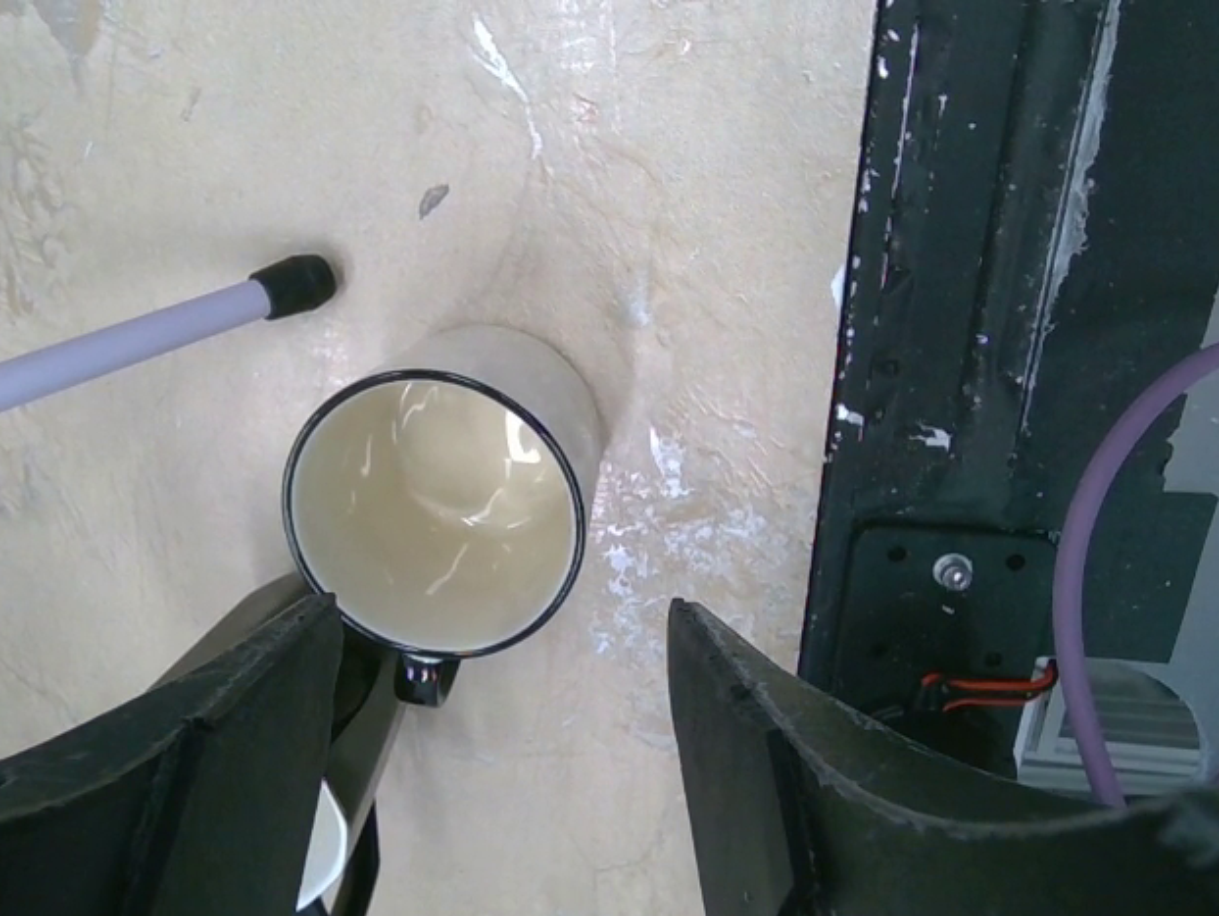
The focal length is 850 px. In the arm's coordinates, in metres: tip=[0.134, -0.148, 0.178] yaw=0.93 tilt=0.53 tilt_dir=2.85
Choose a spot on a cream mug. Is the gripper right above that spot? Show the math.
Cream mug: pixel (436, 514)
Spot straight below the gripper: (577, 463)
Error right in the image ≈ -0.068 m
Error up in the image ≈ -0.053 m
Image right, in the arm's axes = (cos(yaw), sin(yaw)) = (cos(0.93), sin(0.93)) = (0.598, 0.802)
Image up, in the arm's axes = (-sin(yaw), cos(yaw)) = (-0.802, 0.598)
Move = error right × image right + error up × image up = -0.068 × (0.598, 0.802) + (-0.053) × (-0.802, 0.598) = (0.002, -0.086) m
Target = tip + move = (0.134, -0.148) + (0.002, -0.086) = (0.136, -0.234) m
Distance to move = √(0.002² + (-0.086)²) = 0.086 m
Lined up (within 0.02 m)? 0.086 ≥ 0.02, so no
